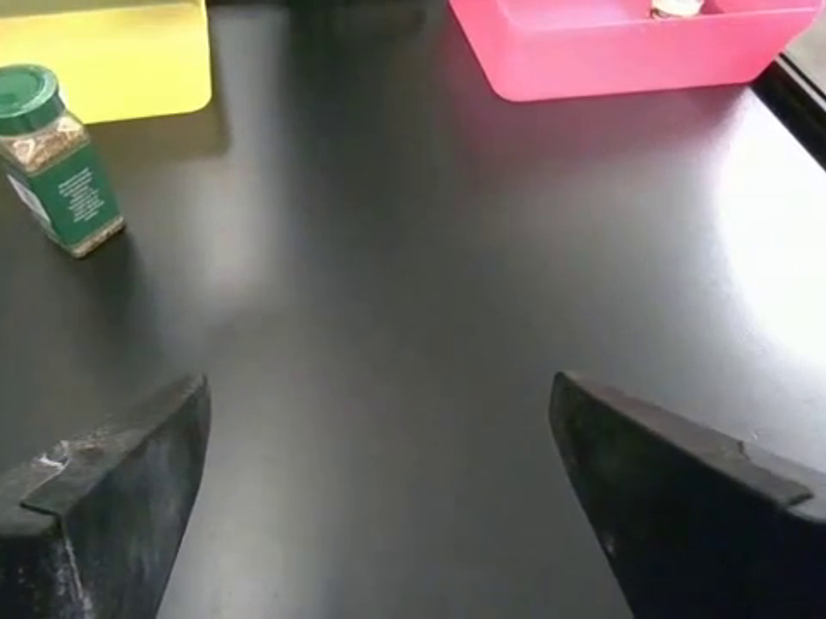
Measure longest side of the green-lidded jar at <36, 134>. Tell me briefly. About 4.3 inches.
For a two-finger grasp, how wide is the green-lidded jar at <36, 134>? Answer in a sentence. I'd say 2.0 inches.
